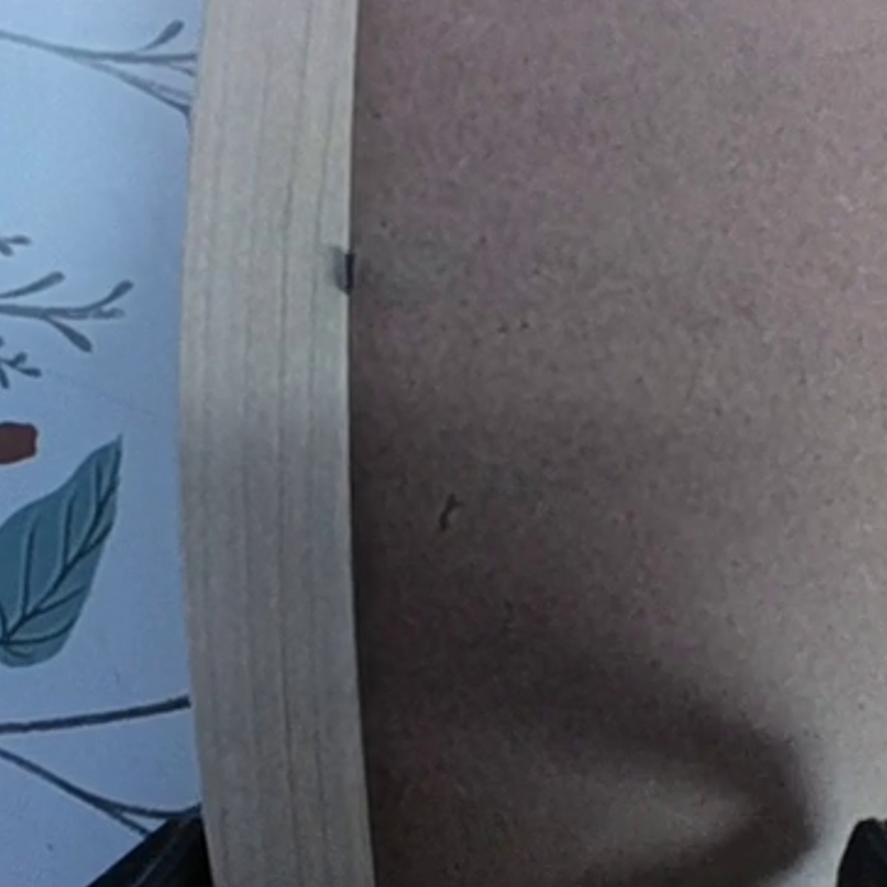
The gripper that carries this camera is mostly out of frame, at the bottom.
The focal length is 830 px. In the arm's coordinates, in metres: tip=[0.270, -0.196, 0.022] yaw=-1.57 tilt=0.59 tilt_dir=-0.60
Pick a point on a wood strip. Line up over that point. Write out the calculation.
Wood strip: pixel (265, 428)
Spot straight below the gripper: (529, 866)
Gap right in the image ≈ -0.030 m
Gap up in the image ≈ 0.054 m
Image right, in the arm's axes = (cos(yaw), sin(yaw)) = (cos(-1.57), sin(-1.57)) = (0.001, -1.000)
Image up, in the arm's axes = (-sin(yaw), cos(yaw)) = (1.000, 0.001)
Move = gap right * image right + gap up * image up = -0.030 * (0.001, -1.000) + 0.054 * (1.000, 0.001) = (0.054, 0.030) m
Target = tip + move = (0.270, -0.196) + (0.054, 0.030) = (0.324, -0.166) m
Length of the move = sqrt(0.054^2 + 0.030^2) = 0.062 m
Lined up before moving (within 0.02 m)? 0.062 >= 0.02, so no
